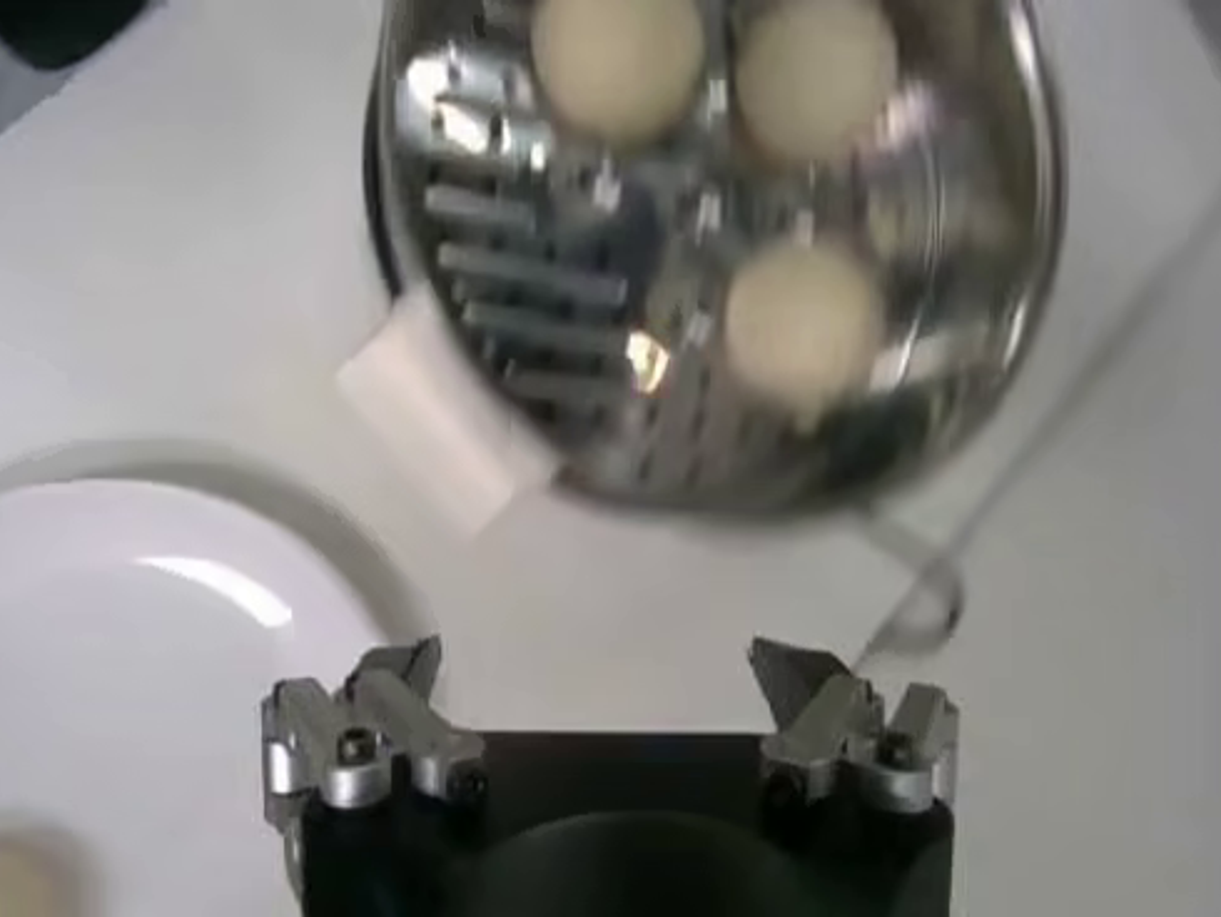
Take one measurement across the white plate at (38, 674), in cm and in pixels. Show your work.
Real span ≈ 18.6 cm
Edge pixels: (67, 484), (67, 831)
Apparent span = 831 − 484 = 347 px
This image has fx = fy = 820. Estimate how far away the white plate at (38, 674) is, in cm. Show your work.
Depth = focal length × real span ÷ apparent span = 820 × 18.6 ÷ 347 = 44.0 cm
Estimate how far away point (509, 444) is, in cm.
36.5
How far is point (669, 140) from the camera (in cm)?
38.6
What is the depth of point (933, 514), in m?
0.591
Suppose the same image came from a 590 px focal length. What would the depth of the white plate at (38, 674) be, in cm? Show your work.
Depth = focal length × real span ÷ apparent span = 590 × 18.6 ÷ 347 = 31.6 cm
